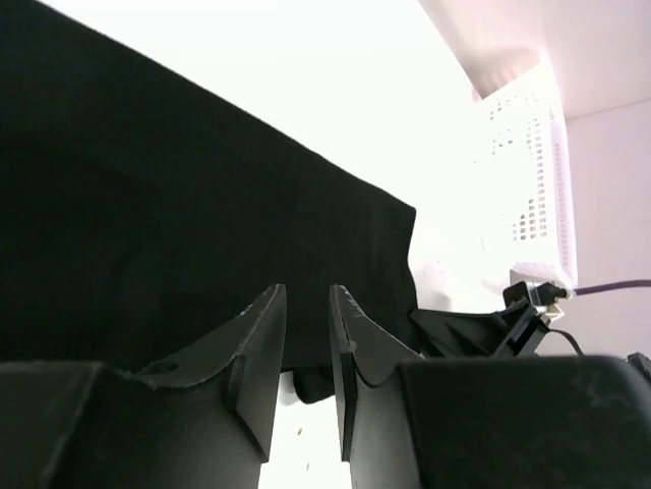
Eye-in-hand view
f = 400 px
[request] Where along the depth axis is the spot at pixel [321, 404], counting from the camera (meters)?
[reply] 0.294
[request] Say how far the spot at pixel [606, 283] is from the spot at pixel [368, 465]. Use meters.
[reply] 0.801
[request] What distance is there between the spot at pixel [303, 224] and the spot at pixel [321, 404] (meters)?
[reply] 0.134
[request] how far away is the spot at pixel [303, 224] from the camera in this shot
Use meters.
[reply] 0.279
